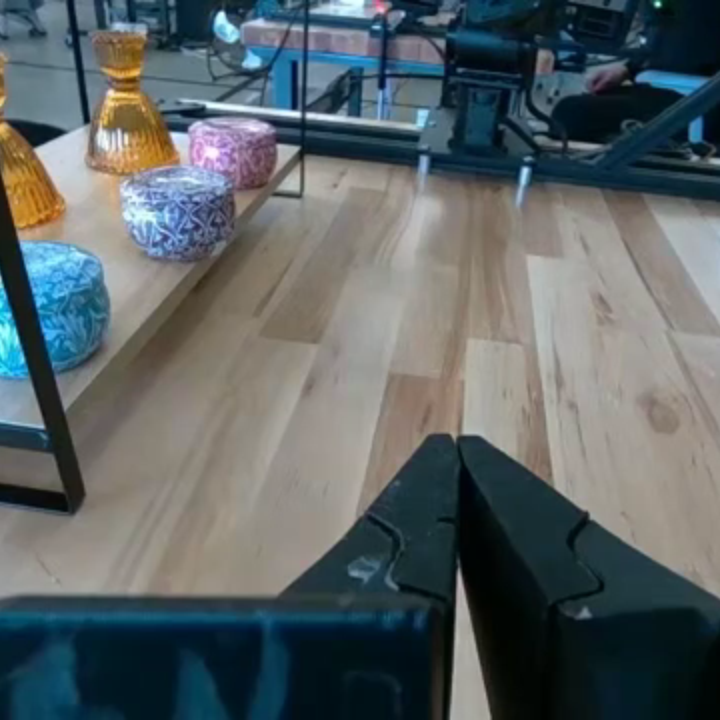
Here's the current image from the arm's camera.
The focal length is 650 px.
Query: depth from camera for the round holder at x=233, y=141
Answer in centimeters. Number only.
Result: 45.9
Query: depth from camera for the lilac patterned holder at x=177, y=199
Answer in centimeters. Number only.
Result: 34.9
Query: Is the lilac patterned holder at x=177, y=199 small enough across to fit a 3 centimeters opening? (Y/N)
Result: N
